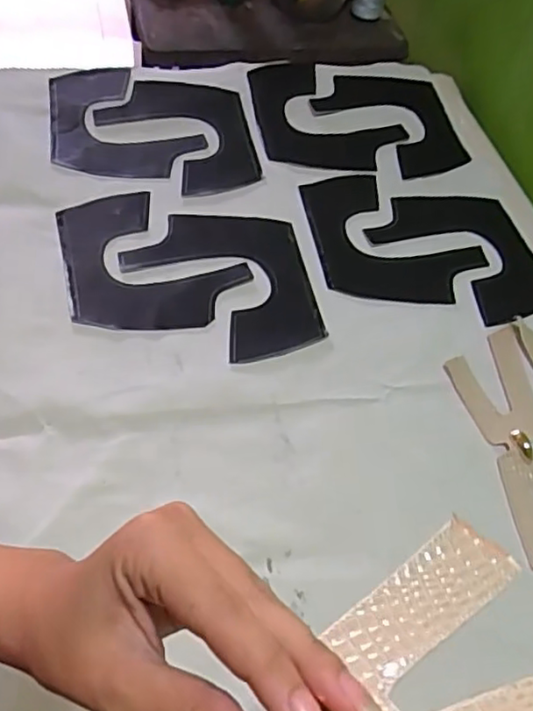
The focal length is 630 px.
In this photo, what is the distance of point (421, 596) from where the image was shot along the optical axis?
0.22 m

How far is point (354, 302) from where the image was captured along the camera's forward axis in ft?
2.05

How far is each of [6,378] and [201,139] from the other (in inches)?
14.31

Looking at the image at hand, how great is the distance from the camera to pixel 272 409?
547 mm

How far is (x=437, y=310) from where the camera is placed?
63.5 centimetres

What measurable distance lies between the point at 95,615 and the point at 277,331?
402 mm

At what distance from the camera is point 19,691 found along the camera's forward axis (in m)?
0.41

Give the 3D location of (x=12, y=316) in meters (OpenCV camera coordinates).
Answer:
(-0.231, -0.036, 0.562)

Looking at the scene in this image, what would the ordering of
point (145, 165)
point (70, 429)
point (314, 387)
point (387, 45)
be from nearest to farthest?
point (70, 429)
point (314, 387)
point (145, 165)
point (387, 45)

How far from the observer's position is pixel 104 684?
20.6 cm

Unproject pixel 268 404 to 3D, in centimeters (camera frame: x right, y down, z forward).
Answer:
(0.2, 4.2, 54.9)

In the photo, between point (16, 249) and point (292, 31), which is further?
point (292, 31)

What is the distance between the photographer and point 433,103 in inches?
31.22

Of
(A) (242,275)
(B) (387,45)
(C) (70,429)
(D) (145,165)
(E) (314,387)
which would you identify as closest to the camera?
(C) (70,429)

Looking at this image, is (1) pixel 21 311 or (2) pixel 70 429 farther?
(1) pixel 21 311

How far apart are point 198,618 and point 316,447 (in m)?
0.35

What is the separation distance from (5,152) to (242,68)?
0.32 metres

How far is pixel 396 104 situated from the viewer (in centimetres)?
78.6

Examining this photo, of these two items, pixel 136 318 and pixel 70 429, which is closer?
pixel 70 429

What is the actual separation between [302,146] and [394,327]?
0.873ft

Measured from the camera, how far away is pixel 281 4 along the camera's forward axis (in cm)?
89.9

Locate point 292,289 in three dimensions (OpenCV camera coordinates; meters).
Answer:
(0.026, -0.066, 0.628)

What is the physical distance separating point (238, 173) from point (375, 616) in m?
0.56
